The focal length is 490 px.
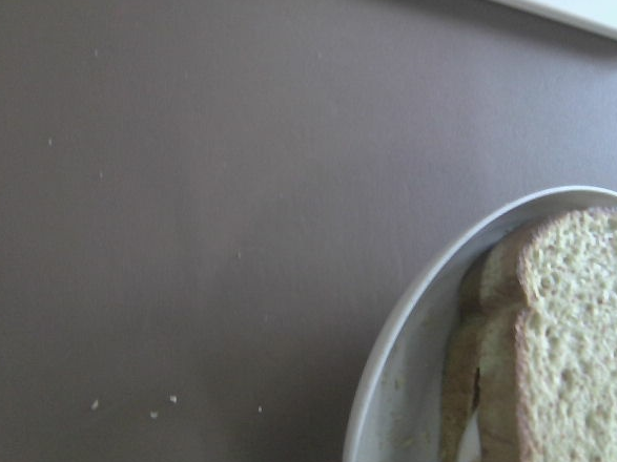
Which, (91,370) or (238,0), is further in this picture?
(238,0)

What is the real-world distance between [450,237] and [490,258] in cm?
6.4

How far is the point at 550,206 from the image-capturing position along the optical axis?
0.189 meters

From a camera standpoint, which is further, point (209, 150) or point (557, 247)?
point (209, 150)

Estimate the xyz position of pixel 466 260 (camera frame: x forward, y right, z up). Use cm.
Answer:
(17.6, 5.7, -1.1)

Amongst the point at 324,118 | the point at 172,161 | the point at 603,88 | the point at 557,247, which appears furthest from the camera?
the point at 603,88

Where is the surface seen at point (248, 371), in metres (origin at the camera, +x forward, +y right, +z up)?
(0.196, -0.024, -0.056)

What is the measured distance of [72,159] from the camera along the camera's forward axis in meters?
0.185

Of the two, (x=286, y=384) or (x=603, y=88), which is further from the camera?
(x=603, y=88)

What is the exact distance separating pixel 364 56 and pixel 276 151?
0.211 feet

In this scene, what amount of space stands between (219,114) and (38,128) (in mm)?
68

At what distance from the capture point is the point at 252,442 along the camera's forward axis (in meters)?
0.193

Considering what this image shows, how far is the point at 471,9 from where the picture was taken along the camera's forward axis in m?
0.250

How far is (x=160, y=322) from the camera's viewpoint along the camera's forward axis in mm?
188

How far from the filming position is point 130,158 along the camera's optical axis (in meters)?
0.191

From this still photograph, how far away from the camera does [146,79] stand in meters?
0.196

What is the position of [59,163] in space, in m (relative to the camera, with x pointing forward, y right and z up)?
(0.183, -0.093, 0.025)

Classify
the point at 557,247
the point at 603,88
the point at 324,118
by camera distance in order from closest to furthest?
1. the point at 557,247
2. the point at 324,118
3. the point at 603,88

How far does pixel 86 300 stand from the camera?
0.181 meters

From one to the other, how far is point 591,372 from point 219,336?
0.131 meters

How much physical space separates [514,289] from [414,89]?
0.390 ft

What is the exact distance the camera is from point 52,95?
0.185m

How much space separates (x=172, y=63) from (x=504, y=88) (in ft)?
0.538
